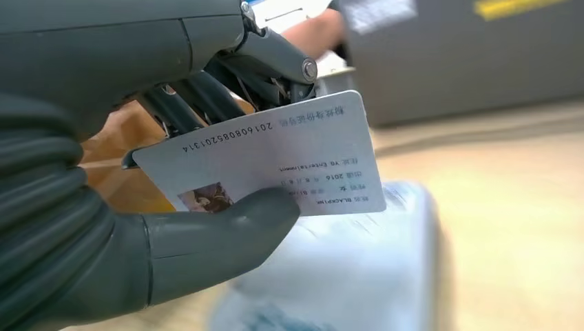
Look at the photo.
Prompt: Depth of pixel (372, 109) from the viewer (meters)?
Response: Roughly 0.388 m.

Prompt: what depth is pixel (366, 92) at
Answer in meters.
Response: 0.379 m or so.

